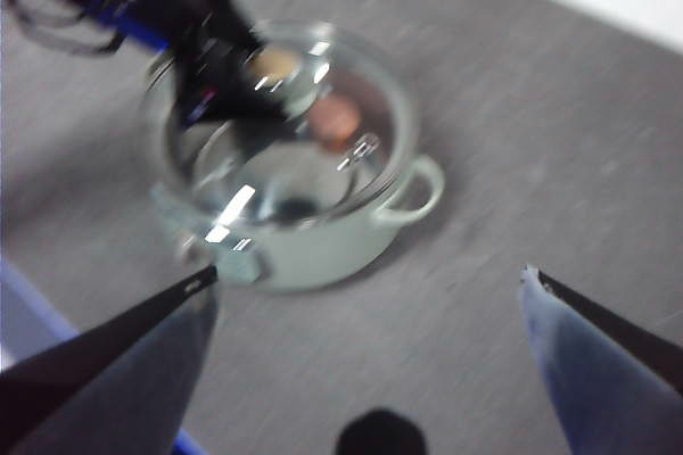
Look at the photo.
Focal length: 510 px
left or right for the pot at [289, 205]
left
How far forward along the approach axis does the lid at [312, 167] sit relative to the gripper's fingertips? Use millimetres.
386
fingertips to the pot, forward component along the gripper's axis only? Use millimetres.
352
sideways offset the lid vs gripper
Use millimetres.
left by 62
